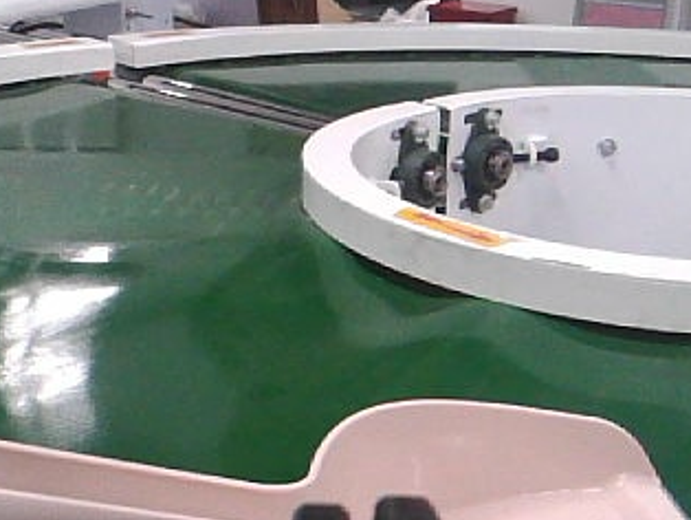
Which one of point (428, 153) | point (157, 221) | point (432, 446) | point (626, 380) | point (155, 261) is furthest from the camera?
point (428, 153)

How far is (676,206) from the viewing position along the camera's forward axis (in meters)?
1.156

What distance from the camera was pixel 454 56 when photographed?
164.9 centimetres

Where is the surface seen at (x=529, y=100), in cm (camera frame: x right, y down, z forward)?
(19.0, -16.5, 113.0)

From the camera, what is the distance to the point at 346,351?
58.9 centimetres

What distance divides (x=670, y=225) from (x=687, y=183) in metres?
0.047

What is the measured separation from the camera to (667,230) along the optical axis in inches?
45.66

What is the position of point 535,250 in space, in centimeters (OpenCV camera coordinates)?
(11.3, -0.6, 64.5)

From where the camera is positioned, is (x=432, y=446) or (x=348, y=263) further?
(x=348, y=263)

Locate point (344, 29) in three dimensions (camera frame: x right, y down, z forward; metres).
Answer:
(-0.002, -0.339, 1.617)

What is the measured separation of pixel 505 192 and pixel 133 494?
2.811 feet

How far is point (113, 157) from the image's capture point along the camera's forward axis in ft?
3.194

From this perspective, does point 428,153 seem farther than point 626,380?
Yes

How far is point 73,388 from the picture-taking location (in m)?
0.538

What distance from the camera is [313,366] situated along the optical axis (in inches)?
22.43

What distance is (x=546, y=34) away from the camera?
1704 millimetres

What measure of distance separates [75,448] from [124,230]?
31.3 cm

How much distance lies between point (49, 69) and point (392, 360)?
0.862m

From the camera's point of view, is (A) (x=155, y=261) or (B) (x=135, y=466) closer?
(B) (x=135, y=466)

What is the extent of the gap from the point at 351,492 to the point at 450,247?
0.305 meters

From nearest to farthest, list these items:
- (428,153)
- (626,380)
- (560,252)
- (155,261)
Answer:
(626,380)
(560,252)
(155,261)
(428,153)

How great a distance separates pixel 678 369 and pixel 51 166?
57.8 centimetres

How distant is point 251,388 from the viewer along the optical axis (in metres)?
0.545
